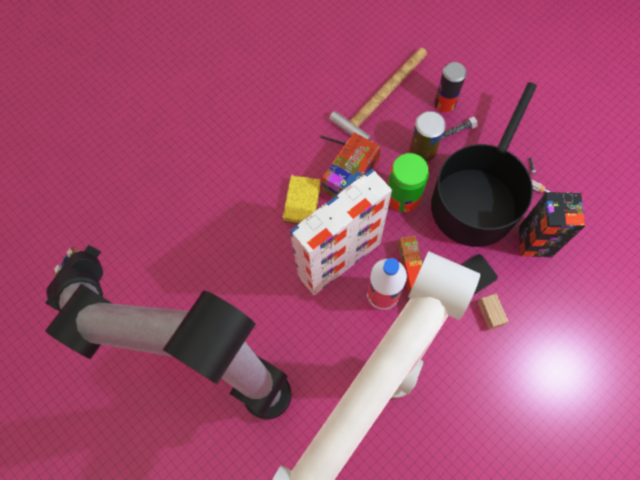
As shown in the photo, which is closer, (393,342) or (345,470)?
(393,342)

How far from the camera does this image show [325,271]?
1217 mm

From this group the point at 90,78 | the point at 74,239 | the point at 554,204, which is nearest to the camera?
the point at 554,204

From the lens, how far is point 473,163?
1379 millimetres

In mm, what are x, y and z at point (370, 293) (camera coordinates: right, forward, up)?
(105, 1252, -112)

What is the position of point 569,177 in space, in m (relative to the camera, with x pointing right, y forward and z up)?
(0.582, 1.400, 0.146)

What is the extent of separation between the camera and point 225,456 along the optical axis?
1202 mm

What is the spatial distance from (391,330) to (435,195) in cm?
54.4

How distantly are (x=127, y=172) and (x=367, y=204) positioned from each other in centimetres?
65.5

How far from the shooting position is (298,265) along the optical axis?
1.226m

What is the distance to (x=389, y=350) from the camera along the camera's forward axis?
0.823 m

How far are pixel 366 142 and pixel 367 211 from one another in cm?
32.3

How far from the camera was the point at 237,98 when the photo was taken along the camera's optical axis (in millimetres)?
1493

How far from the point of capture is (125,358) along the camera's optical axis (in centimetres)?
127.4

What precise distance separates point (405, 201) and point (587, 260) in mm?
425

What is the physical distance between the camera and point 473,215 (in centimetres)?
136.7

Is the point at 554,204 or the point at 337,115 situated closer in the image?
the point at 554,204
